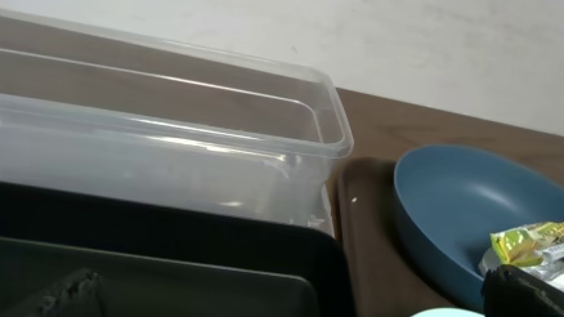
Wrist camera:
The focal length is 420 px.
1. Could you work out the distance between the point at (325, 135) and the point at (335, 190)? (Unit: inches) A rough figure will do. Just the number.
4
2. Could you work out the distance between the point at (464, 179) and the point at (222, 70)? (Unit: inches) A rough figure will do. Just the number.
10
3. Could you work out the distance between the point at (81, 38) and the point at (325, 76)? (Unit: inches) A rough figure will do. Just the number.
8
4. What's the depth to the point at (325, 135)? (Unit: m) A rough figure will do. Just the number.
0.32
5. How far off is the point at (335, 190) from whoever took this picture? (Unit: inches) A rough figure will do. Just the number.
16
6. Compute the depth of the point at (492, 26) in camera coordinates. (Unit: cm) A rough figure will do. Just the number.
56
